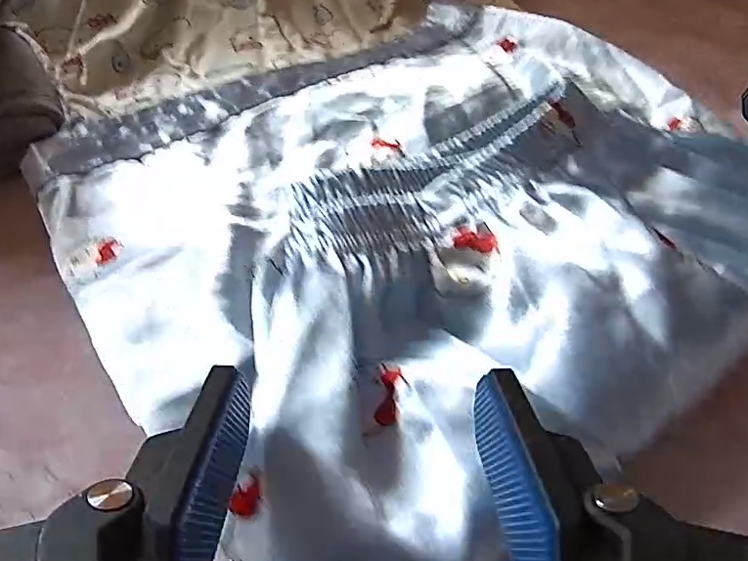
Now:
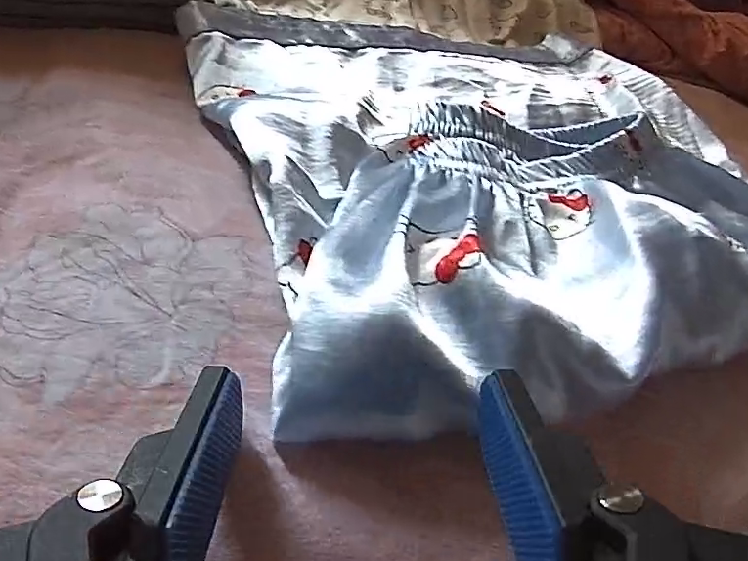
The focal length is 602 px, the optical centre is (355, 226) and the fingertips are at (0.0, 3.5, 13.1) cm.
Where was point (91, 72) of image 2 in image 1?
out of view
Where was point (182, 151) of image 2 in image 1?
[51, 367]
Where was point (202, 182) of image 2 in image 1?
[76, 406]
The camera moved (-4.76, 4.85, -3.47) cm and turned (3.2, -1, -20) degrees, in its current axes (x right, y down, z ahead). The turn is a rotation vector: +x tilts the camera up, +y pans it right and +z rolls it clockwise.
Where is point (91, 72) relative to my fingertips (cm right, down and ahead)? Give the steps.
Same point in image 1: out of view, so can't triangulate
Estimated depth: about 27.1 cm
Right of the camera: about -13.1 cm
Down from the camera: about -7.6 cm
From the fingertips = (right, down, depth) - fingertips = (-13.1, -7.6, 27.1) - (0.0, 3.5, 13.1) = (-13.1, -11.1, 14.0) cm
Between the fingers? no
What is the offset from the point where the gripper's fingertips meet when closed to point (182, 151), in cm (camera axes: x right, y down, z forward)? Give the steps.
Same point in image 1: (51, 367)
Lens distortion: too large to triangulate
Estimated depth: about 22.3 cm
Right of the camera: about -6.6 cm
Down from the camera: about -2.8 cm
From the fingertips = (right, down, depth) - fingertips = (-6.6, -2.8, 22.3) - (0.0, 3.5, 13.1) = (-6.6, -6.3, 9.2) cm
Between the fingers? no
